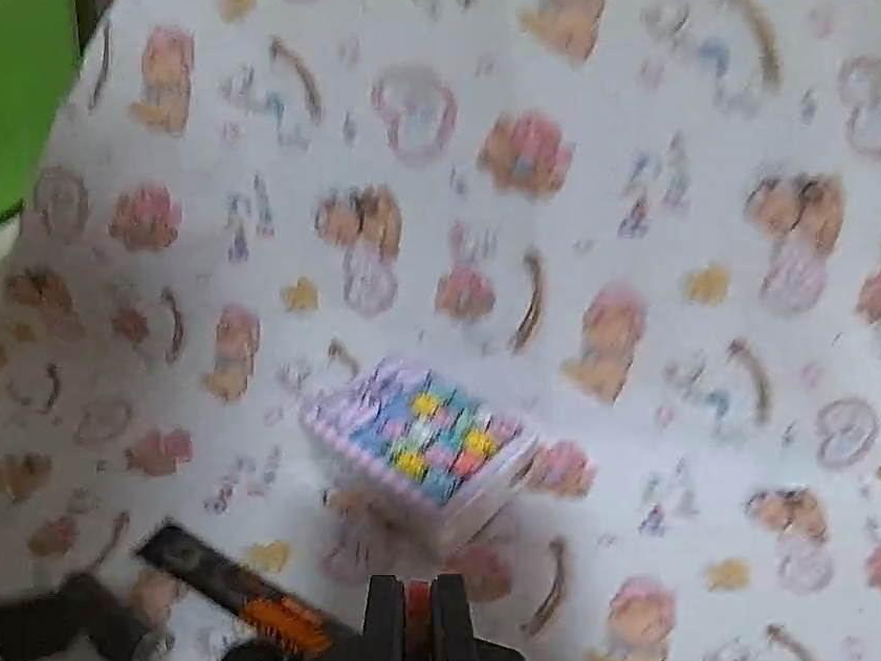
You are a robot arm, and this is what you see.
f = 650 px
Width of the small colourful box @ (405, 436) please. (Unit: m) Measured across, the small colourful box @ (405, 436) comes to 0.074 meters.
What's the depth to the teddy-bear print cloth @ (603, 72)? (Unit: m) Relative to the camera, the teddy-bear print cloth @ (603, 72) sits at a depth of 0.185 meters.
